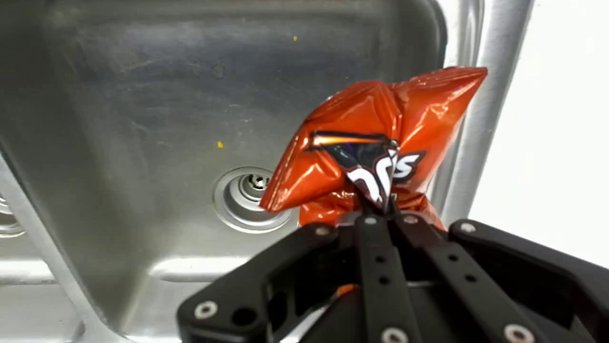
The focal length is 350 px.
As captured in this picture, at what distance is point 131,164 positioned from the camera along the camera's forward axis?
0.442 meters

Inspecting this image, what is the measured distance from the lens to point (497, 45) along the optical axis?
0.238 m

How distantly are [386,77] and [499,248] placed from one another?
300 millimetres

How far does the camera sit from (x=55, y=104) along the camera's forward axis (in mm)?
350

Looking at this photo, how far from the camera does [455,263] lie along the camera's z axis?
94mm

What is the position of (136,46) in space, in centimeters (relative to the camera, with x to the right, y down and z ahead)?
(-17.9, -12.6, 36.3)

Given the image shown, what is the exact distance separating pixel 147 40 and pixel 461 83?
1.081 feet

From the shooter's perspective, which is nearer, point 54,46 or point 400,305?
point 400,305

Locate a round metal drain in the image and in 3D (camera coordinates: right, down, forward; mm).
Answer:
[245,202], at (-91, 51, 506)

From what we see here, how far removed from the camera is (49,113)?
34.3 cm

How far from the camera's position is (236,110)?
407 mm

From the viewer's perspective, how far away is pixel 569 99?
0.263 meters

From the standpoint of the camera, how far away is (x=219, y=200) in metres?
0.494

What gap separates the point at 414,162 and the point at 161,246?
1.607ft

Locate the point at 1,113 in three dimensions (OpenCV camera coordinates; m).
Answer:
(-0.255, -0.045, 0.290)

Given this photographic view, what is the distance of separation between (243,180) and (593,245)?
0.404m

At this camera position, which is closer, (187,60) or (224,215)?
(187,60)

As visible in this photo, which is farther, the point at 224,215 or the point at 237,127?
the point at 224,215
